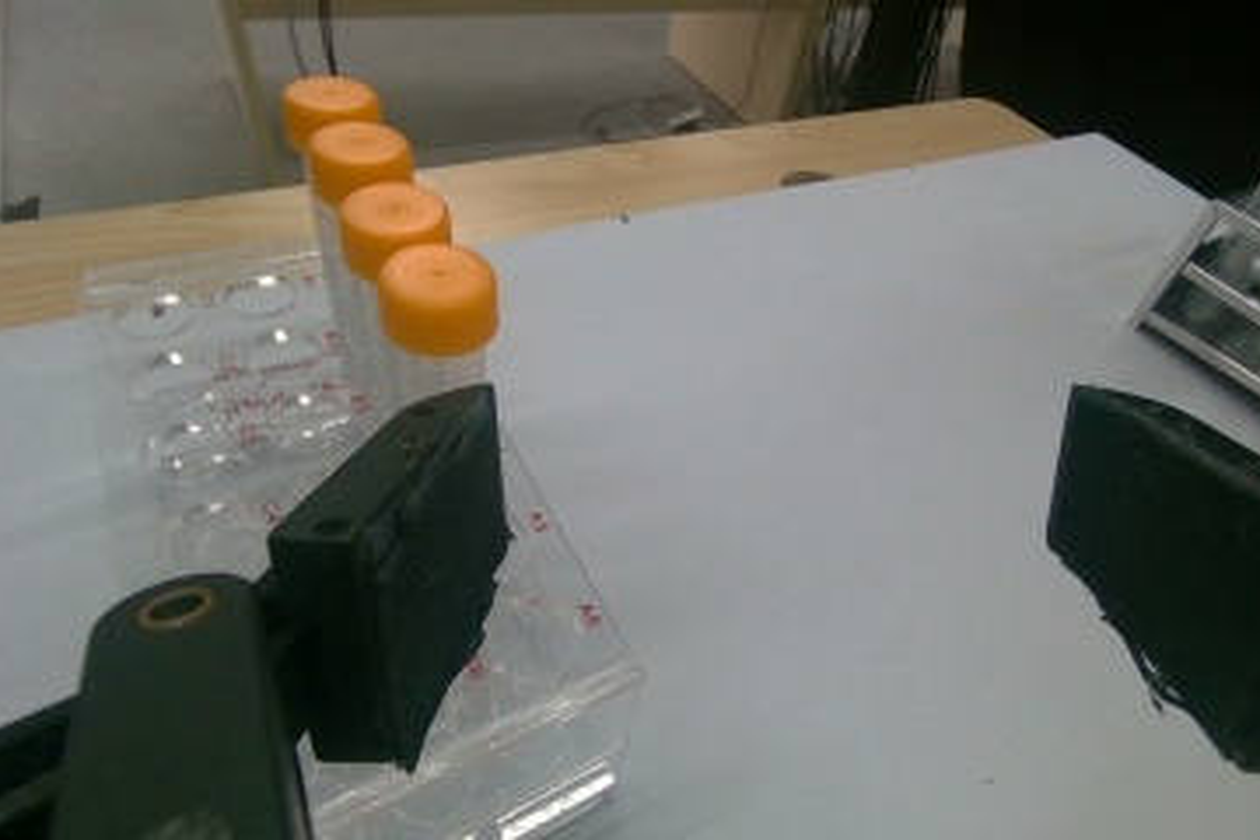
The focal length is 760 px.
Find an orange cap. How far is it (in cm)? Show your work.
Position in the image: (439, 288)
Edge pixels: (383, 301), (495, 301)
Span in the image = 495 - 383 = 112 px
Physical span ≈ 1.9 cm
Distance from the camera = focal length × physical span / span in the image = 760 × 1.9 / 112 = 12.9 cm
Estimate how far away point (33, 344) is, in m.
0.26
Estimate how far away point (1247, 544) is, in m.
0.07
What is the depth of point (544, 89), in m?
1.97
